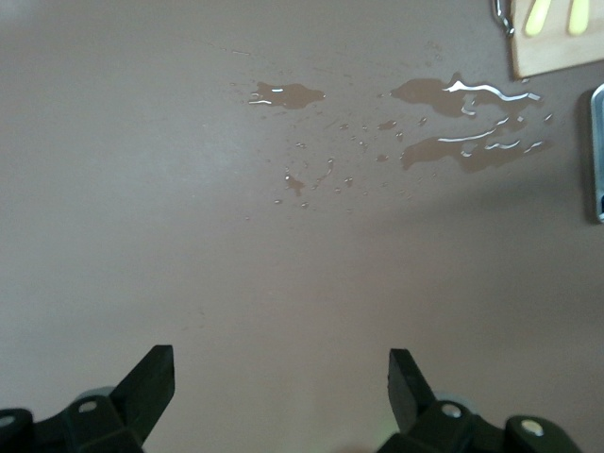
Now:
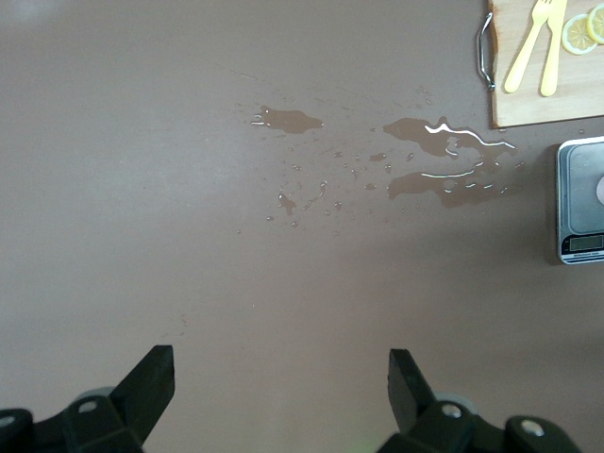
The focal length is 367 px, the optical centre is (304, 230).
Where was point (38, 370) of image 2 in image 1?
[68, 370]
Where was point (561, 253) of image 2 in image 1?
[599, 212]
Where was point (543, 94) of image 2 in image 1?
[571, 33]
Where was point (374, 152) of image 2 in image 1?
[382, 120]
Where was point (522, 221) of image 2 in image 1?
[553, 180]
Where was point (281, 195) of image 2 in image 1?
[288, 176]
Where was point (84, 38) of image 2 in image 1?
[67, 30]
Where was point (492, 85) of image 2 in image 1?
[510, 30]
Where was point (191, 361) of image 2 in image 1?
[213, 353]
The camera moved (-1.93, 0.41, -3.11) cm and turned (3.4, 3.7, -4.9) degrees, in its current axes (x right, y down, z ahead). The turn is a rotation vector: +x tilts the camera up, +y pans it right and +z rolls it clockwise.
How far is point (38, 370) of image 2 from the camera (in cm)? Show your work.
Match in image 1: (68, 370)
Lens distortion: small
With the camera's turn undone = (68, 370) rotated by (-3.4, -3.7, 4.9) degrees = (14, 379)
Shift in x = 14 - 38 = -24 px
Pixels from centre = 14 - 304 = -290 px
Depth = (focal length * move right - pixels from centre * move ahead) / shift = (367 * (-1.93) - (-290) * (-3.11)) / (-24) = (-708.31 - 901.9) / (-24) = -1610.21 / (-24) = 67.1 cm
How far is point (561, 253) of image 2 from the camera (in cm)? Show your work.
Match in image 1: (599, 212)
Lens distortion: small
With the camera's turn undone = (599, 212) rotated by (-3.4, -3.7, 4.9) degrees = (562, 257)
Shift in y = 257 - 253 = 4 px, too small to triangulate
Depth: about 60.3 cm
